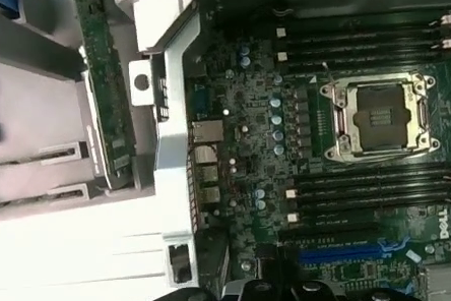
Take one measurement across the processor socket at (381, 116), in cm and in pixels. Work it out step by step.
True span ≈ 8.3 cm
Endpoints: (334, 121), (428, 113)
Span in the image = √((428 − 334)² + (121 − 113)²) = 94 px
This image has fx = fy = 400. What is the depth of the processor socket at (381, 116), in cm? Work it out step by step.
Depth = focal length × true span / span in the image = 400 × 8.3 / 94 = 35.3 cm
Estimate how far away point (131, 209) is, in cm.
36.9
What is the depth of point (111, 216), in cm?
36.9
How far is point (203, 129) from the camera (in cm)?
32.3
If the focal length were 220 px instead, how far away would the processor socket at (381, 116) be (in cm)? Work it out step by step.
Depth = focal length × true span / span in the image = 220 × 8.3 / 94 = 19.4 cm
